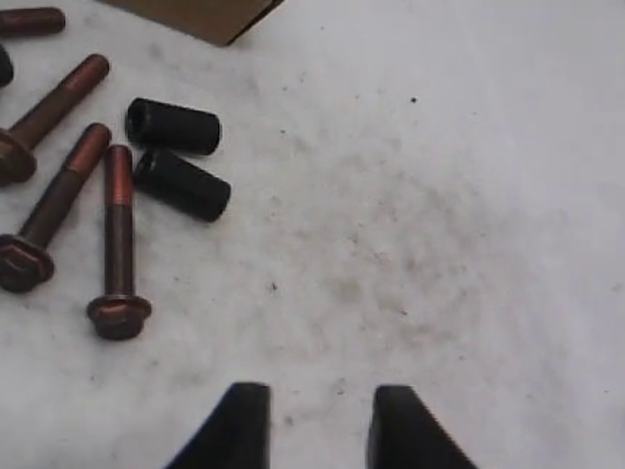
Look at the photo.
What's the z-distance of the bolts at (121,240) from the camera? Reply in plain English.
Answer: The camera depth at the bolts at (121,240) is 9.7 in.
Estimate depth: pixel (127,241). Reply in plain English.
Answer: The distance from the camera to pixel (127,241) is 9.7 in.
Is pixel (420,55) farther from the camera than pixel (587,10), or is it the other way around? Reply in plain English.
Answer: Given pixel (420,55) and pixel (587,10), the farther one from the lens is pixel (587,10).
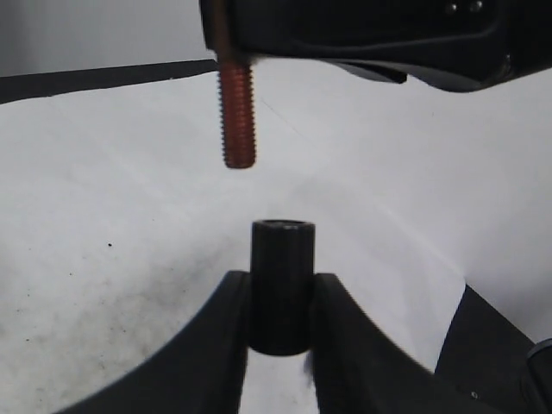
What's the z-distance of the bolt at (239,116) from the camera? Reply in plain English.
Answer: The camera depth at the bolt at (239,116) is 4.5 in.
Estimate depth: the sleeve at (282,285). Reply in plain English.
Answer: The distance from the camera to the sleeve at (282,285) is 4.3 in.
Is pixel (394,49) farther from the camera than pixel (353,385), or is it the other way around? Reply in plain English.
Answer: Given pixel (394,49) and pixel (353,385), the farther one from the lens is pixel (394,49).
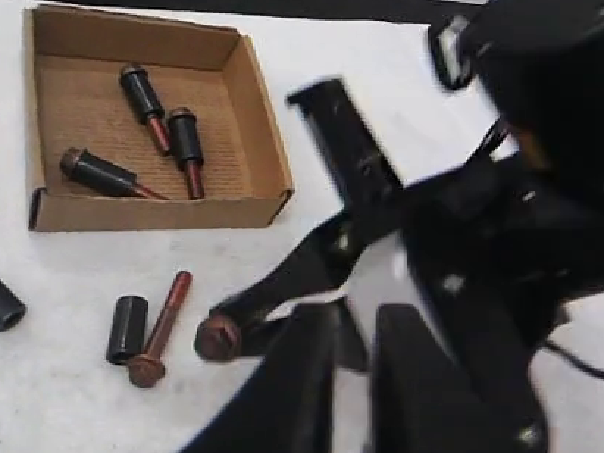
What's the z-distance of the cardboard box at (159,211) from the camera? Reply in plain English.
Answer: The camera depth at the cardboard box at (159,211) is 17.2 in.
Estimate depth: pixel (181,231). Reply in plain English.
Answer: The distance from the camera to pixel (181,231) is 18.2 in.
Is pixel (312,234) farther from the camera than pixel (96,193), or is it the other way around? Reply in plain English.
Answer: Given pixel (312,234) and pixel (96,193), the farther one from the lens is pixel (96,193).
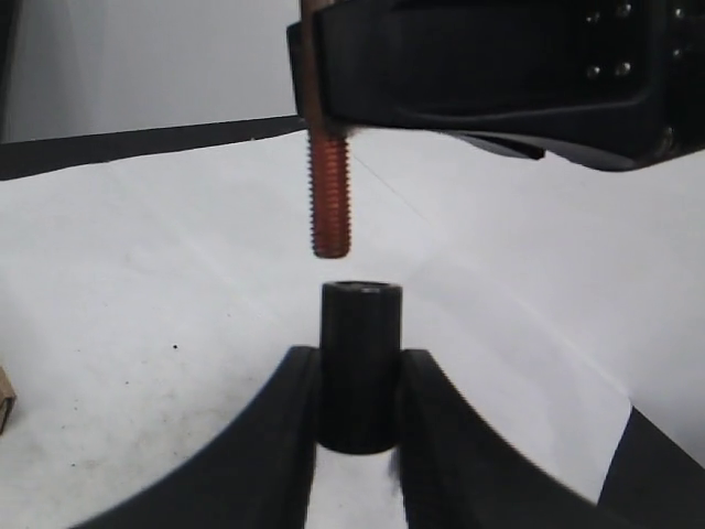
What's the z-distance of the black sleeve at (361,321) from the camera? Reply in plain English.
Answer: The camera depth at the black sleeve at (361,321) is 4.4 in.
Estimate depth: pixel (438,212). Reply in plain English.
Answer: The distance from the camera to pixel (438,212) is 31.5 in.
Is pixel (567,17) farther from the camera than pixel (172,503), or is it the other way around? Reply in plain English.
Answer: Given pixel (567,17) and pixel (172,503), the farther one from the lens is pixel (567,17).
